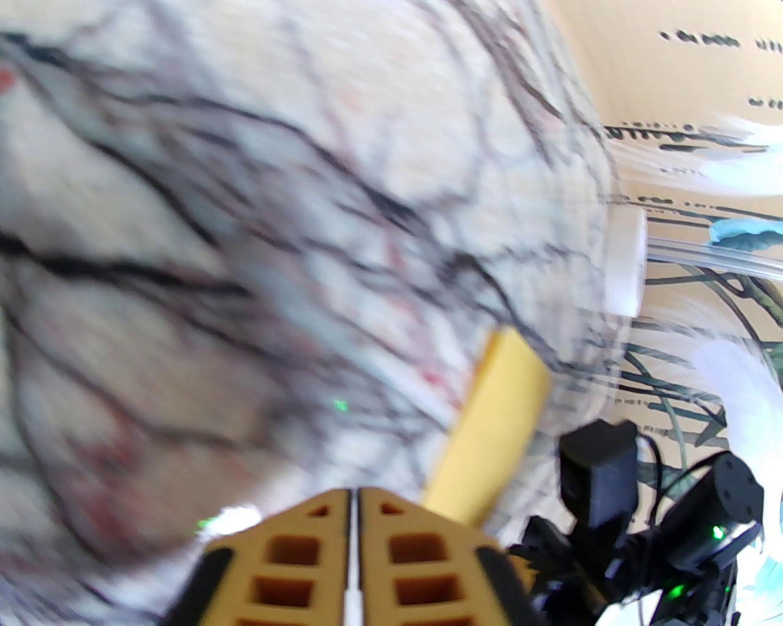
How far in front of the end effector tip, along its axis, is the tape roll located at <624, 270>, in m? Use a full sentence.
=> In the gripper's forward direction, the gap from the tips to the tape roll located at <624, 270> measures 0.229 meters.
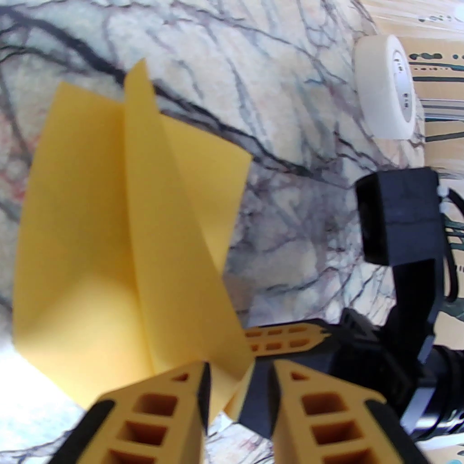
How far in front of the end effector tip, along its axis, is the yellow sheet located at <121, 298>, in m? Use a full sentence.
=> In the gripper's forward direction, the gap from the tips to the yellow sheet located at <121, 298> measures 0.025 meters.
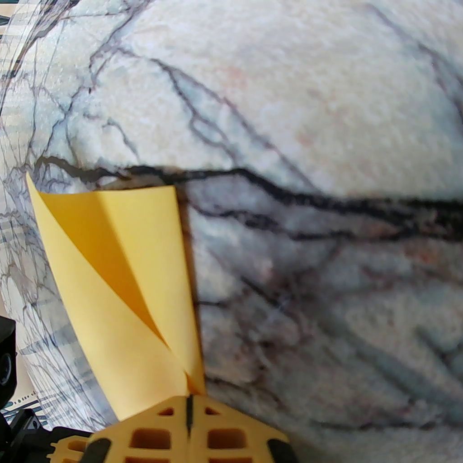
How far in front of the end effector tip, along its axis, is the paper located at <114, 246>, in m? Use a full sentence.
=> In the gripper's forward direction, the gap from the tips to the paper located at <114, 246> measures 0.025 meters.
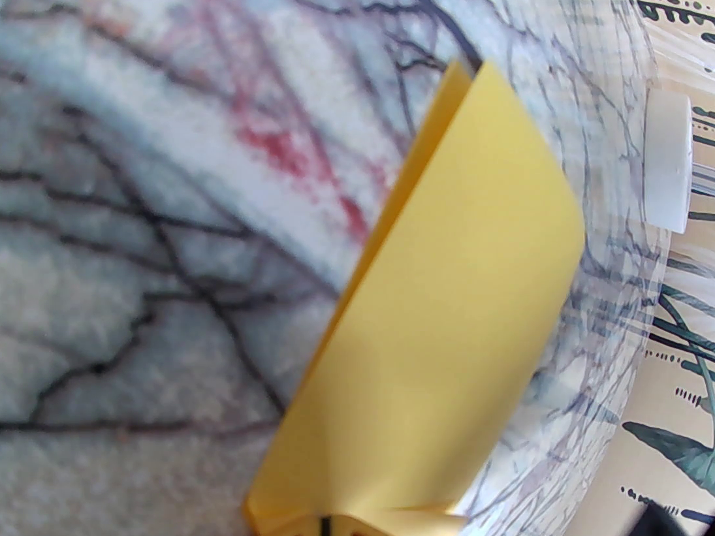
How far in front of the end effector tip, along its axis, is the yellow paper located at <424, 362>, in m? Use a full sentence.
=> In the gripper's forward direction, the gap from the tips to the yellow paper located at <424, 362> measures 0.020 meters.
